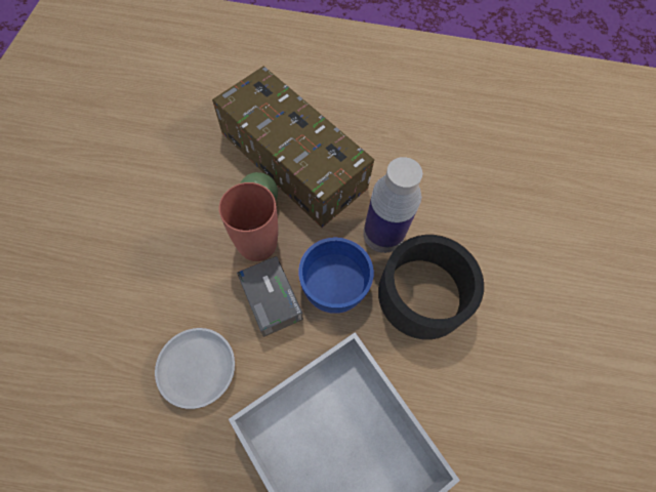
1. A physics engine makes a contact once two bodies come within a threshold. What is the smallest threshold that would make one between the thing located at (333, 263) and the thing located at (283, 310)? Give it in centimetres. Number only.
0.9
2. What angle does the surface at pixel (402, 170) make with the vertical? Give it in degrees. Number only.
90
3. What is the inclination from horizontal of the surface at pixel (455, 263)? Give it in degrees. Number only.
90
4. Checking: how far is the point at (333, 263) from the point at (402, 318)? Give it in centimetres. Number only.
9.6
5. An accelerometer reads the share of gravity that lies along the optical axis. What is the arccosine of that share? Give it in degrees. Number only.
24
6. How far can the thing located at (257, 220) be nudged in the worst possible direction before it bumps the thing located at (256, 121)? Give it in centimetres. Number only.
3.7
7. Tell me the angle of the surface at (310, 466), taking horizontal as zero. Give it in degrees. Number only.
0
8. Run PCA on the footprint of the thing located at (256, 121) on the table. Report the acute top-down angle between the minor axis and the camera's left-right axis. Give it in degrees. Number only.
48
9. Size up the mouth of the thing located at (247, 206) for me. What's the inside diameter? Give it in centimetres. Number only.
4.9
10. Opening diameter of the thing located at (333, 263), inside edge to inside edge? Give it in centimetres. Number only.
6.6
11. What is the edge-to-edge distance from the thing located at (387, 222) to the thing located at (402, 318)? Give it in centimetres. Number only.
0.9
